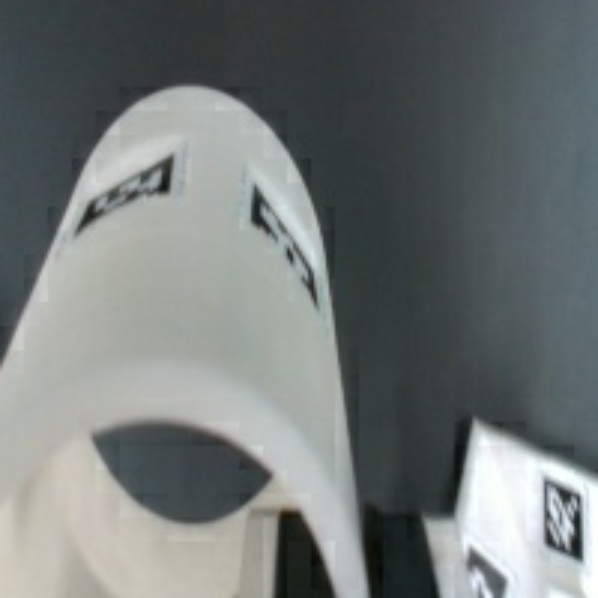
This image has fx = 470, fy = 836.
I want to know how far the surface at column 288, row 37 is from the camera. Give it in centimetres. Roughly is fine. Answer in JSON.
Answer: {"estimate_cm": 22}
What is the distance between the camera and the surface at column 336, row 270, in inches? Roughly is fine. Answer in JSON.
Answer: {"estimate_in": 9}
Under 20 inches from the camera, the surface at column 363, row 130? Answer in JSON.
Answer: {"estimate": true}
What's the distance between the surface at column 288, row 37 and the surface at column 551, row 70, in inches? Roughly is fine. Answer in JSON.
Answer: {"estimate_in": 5}
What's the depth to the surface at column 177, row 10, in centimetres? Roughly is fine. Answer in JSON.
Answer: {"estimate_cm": 22}
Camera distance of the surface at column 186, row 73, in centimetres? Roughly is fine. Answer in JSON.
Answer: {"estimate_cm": 22}
